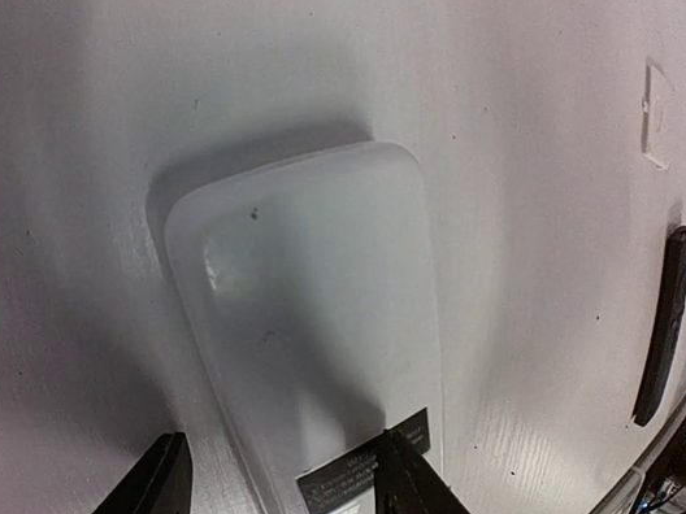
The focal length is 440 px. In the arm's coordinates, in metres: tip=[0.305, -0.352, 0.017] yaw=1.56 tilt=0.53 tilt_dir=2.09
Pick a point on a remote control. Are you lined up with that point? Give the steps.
Remote control: pixel (307, 314)
Where the gripper would land: (280, 457)
Error right in the picture ≈ 0.003 m
Error up in the picture ≈ 0.038 m
Picture right, in the arm's axes = (cos(yaw), sin(yaw)) = (cos(1.56), sin(1.56)) = (0.011, 1.000)
Picture up, in the arm's axes = (-sin(yaw), cos(yaw)) = (-1.000, 0.011)
Move = error right · picture right + error up · picture up = 0.003 · (0.011, 1.000) + 0.038 · (-1.000, 0.011) = (-0.038, 0.003) m
Goal = tip + move = (0.305, -0.352) + (-0.038, 0.003) = (0.267, -0.349) m
Length of the move = √((-0.038)² + 0.003²) = 0.038 m
Lined up (within 0.02 m)? 0.038 ≥ 0.02, so no
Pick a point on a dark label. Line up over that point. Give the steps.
Dark label: pixel (333, 483)
Where the gripper would land: (280, 457)
Error right in the picture ≈ 0.011 m
Error up in the picture ≈ -0.008 m
Picture right, in the arm's axes = (cos(yaw), sin(yaw)) = (cos(1.56), sin(1.56)) = (0.011, 1.000)
Picture up, in the arm's axes = (-sin(yaw), cos(yaw)) = (-1.000, 0.011)
Move = error right · picture right + error up · picture up = 0.011 · (0.011, 1.000) + (-0.008) · (-1.000, 0.011) = (0.008, 0.011) m
Goal = tip + move = (0.305, -0.352) + (0.008, 0.011) = (0.313, -0.341) m
Length of the move = √(0.008² + 0.011²) = 0.014 m
Lined up before the move (within 0.02 m)? 0.014 < 0.02, so yes
